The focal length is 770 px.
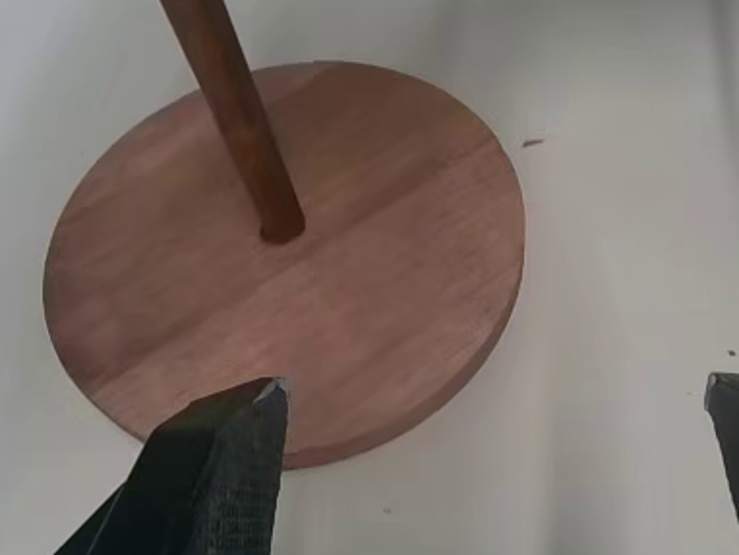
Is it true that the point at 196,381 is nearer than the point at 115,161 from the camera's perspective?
Yes

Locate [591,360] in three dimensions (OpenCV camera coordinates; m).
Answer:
(0.059, 0.022, 0.197)

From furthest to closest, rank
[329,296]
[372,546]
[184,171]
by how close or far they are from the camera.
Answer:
[184,171], [329,296], [372,546]

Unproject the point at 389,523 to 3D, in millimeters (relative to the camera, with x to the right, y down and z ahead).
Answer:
(5, 59, 180)

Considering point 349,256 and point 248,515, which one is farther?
point 349,256

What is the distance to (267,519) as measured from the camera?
95mm

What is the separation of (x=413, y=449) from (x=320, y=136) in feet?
0.35

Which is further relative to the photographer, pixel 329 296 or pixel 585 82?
pixel 585 82

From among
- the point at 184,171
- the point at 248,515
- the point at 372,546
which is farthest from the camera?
the point at 184,171

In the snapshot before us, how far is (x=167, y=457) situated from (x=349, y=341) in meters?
0.13

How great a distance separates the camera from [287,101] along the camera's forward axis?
0.850ft

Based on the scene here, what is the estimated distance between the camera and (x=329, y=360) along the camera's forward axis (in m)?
0.20

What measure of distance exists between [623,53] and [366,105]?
92 millimetres

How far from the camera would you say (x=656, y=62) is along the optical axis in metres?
0.26

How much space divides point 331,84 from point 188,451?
0.660 feet

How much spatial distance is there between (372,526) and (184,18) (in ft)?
0.40

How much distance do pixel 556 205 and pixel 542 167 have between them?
0.02 metres

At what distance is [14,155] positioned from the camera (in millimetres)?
281

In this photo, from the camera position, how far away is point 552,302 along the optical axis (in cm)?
21.0

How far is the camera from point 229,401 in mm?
94

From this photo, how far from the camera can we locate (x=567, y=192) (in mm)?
231

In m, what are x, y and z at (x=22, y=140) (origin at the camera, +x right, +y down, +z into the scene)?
(-0.123, -0.048, 0.285)

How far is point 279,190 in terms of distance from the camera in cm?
20.9
